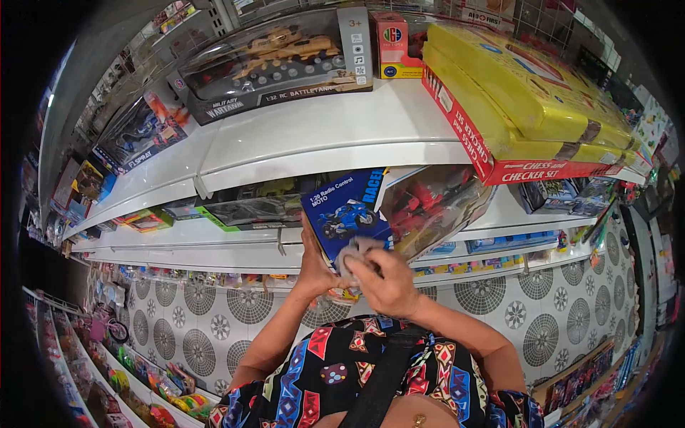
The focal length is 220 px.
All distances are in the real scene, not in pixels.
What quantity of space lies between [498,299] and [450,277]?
0.438m

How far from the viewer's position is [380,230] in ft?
1.017

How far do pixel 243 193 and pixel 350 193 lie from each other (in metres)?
0.345

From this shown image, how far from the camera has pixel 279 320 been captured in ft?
1.145

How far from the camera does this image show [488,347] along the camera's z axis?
0.892 ft

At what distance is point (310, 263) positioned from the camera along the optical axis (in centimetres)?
37.2

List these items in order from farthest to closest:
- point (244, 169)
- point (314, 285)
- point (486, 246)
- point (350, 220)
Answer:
point (486, 246), point (314, 285), point (350, 220), point (244, 169)

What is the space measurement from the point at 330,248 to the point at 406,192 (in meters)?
0.171

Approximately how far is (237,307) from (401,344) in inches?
54.81

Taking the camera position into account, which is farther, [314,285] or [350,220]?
[314,285]

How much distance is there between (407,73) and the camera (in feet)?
0.942

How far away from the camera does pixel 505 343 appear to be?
271 millimetres

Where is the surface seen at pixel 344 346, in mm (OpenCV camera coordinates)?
(-11, 142, 238)

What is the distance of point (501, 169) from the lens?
0.570ft

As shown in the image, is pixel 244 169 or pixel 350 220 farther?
pixel 350 220

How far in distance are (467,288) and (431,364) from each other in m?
1.184

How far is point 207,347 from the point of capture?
1192mm

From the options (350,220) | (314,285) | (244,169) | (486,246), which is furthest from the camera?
(486,246)

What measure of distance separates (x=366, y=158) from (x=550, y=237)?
1.012 metres

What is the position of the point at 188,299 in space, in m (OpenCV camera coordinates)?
(-1.340, 0.570, 1.337)

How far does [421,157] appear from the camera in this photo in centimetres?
24.4

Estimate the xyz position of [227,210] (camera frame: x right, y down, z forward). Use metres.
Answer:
(-0.366, -0.053, 0.561)
